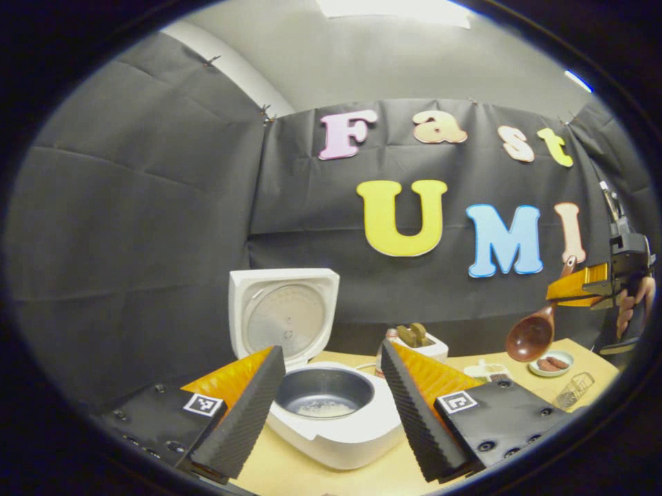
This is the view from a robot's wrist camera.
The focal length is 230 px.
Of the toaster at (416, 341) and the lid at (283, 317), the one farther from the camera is the toaster.
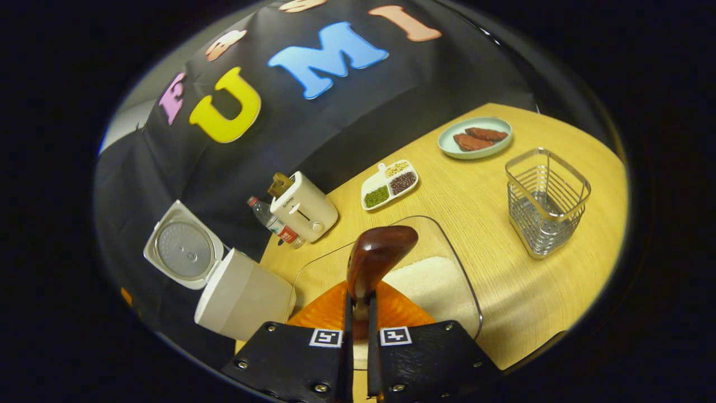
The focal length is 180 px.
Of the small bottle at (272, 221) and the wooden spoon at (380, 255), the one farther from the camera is the small bottle.
